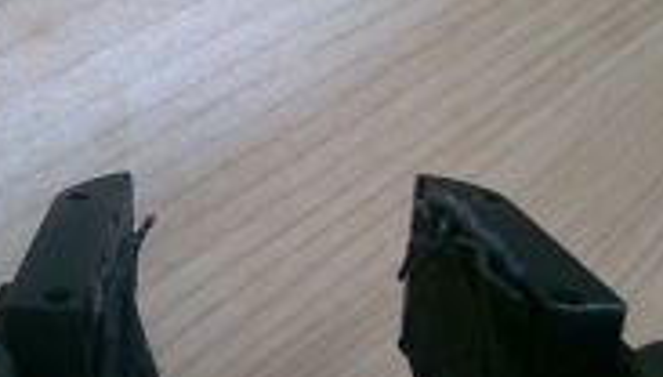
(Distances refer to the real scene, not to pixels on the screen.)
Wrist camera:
the point at <208, 161> / the point at <230, 16> distance: 3.1 cm.
excess range of the point at <374, 299> relative to the point at <552, 338>: 7.7 cm.
the point at <211, 5> z-depth: 15.5 cm.
the point at <208, 161> z distance from camera: 14.5 cm.
d(the point at <374, 299>, the point at <552, 338>): 7.8 cm.
